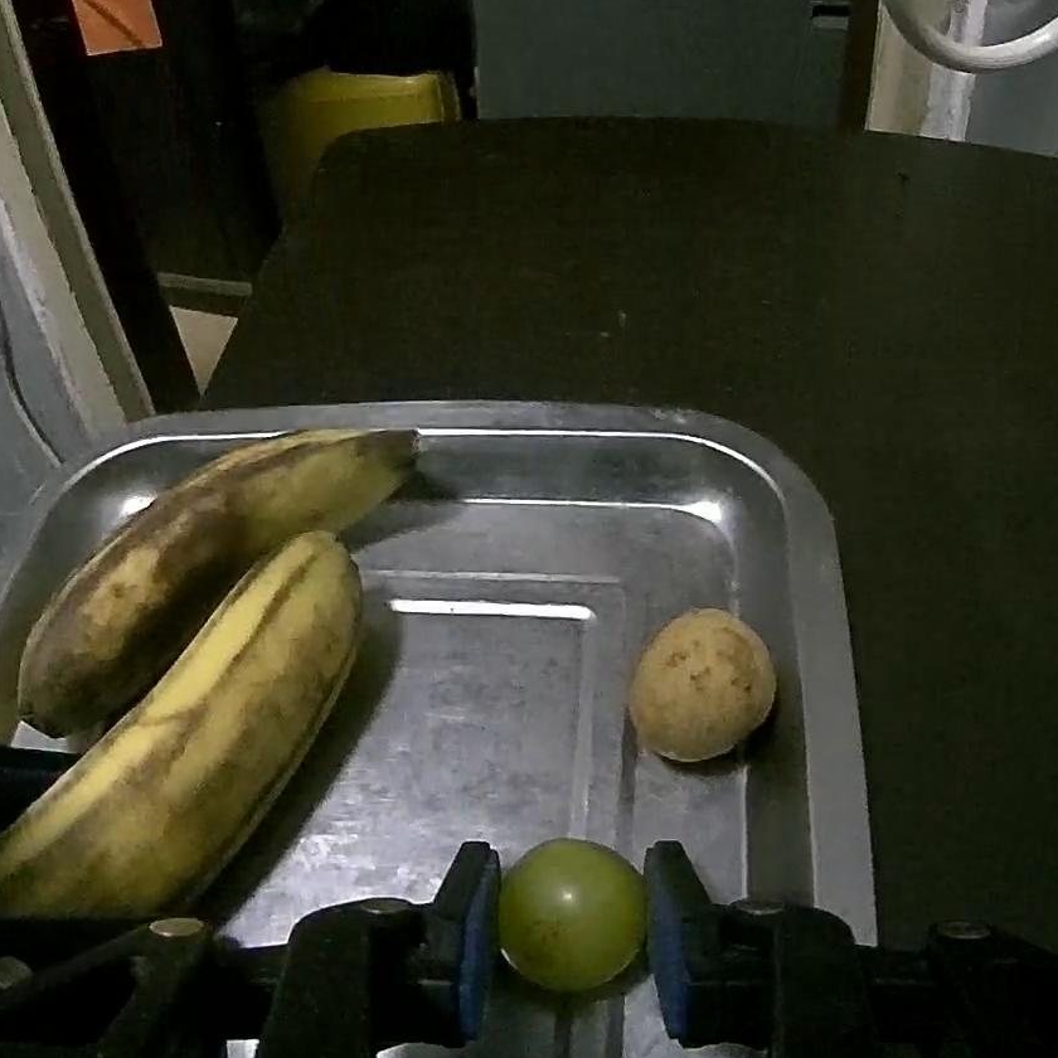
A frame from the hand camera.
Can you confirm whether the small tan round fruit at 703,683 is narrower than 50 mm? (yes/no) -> Yes
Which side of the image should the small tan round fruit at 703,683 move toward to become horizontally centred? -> Left
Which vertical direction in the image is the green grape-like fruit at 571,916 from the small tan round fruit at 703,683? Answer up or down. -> Down
